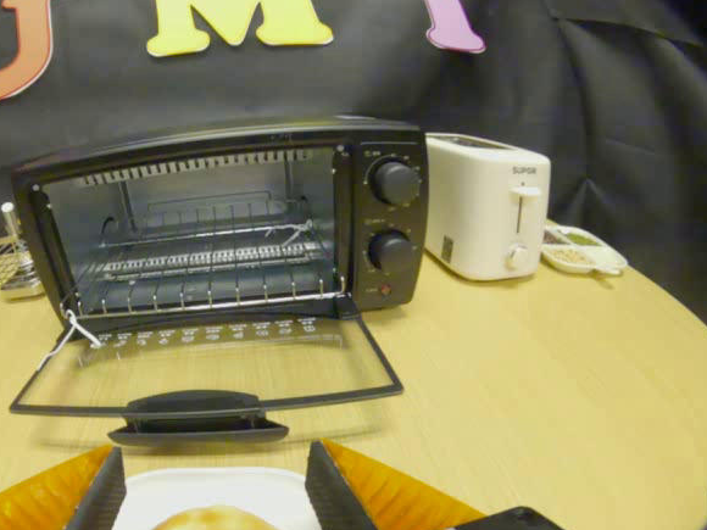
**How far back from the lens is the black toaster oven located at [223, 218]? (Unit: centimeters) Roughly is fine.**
around 49 cm

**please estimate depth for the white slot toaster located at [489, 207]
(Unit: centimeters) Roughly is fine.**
around 41 cm

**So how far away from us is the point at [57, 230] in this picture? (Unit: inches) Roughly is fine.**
around 10 in

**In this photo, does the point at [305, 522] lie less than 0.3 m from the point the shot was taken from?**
yes

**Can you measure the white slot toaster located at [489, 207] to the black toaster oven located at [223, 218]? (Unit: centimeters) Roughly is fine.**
around 32 cm

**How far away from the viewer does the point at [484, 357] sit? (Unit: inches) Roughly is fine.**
around 13 in

